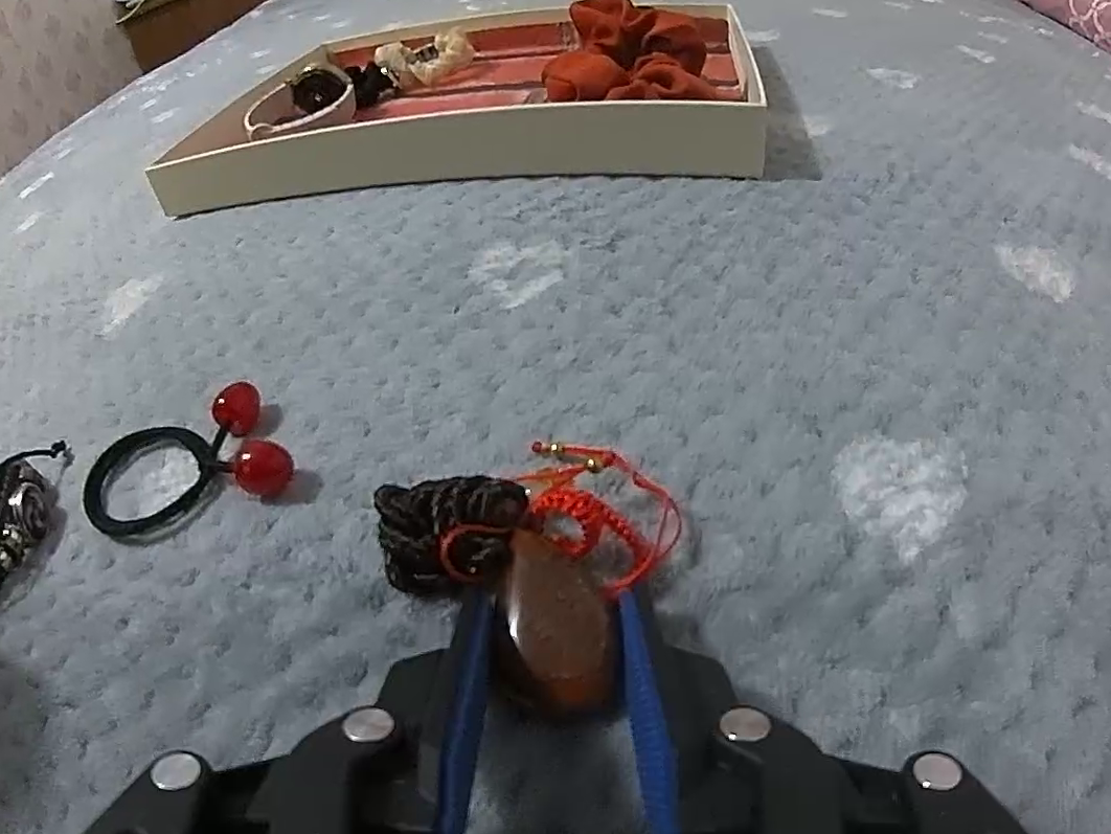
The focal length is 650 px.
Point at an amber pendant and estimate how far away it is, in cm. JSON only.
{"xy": [552, 648], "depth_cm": 11.1}
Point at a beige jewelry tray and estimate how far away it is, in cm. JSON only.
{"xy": [216, 166], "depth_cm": 28.7}
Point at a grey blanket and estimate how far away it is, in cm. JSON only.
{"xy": [1006, 398], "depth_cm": 15.1}
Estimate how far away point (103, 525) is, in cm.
15.9
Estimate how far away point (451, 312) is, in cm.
21.1
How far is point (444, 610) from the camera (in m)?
0.133
